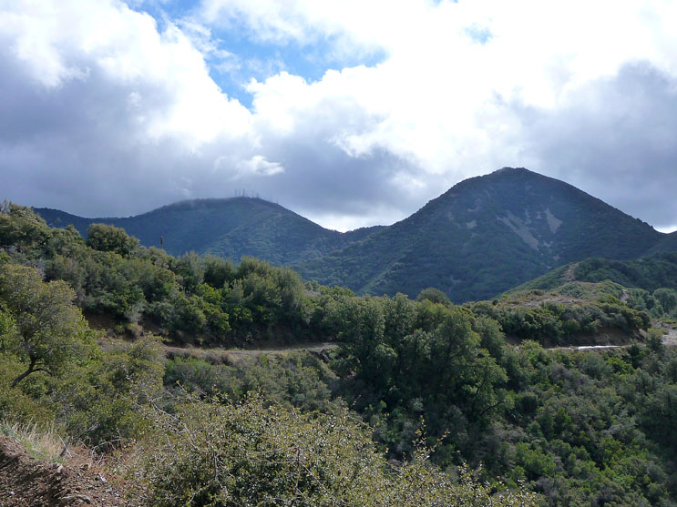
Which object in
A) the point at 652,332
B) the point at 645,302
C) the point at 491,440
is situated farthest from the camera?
the point at 645,302

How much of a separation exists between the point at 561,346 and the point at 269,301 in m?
23.1

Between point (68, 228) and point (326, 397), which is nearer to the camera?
point (326, 397)

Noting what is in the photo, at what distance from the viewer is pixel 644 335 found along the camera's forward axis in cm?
3823

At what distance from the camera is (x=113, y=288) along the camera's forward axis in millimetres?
24481

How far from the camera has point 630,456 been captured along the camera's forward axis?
77.4 feet

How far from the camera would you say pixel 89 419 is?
1016 cm

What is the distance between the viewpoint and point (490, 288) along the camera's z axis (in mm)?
73551

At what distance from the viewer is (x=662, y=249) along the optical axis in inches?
2989

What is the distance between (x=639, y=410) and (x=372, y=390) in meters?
16.3

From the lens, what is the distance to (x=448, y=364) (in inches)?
1031

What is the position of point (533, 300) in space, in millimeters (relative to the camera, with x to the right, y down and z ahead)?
(19114, 4664, 44253)

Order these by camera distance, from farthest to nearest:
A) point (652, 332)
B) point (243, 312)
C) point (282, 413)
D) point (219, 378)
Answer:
point (652, 332), point (243, 312), point (219, 378), point (282, 413)

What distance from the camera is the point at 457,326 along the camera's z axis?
2646 centimetres

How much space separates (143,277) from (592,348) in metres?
32.7

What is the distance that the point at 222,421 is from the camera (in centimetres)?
494

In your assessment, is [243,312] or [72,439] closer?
[72,439]

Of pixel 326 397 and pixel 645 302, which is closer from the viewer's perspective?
pixel 326 397

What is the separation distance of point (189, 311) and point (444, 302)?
19543mm

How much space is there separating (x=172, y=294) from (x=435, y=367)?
52.5 feet

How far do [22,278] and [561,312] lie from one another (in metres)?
37.6

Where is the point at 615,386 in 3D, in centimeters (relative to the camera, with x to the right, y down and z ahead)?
(1803, 867, 2936)

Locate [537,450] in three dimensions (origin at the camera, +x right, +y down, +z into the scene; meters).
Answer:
(10.28, 10.19, 23.39)
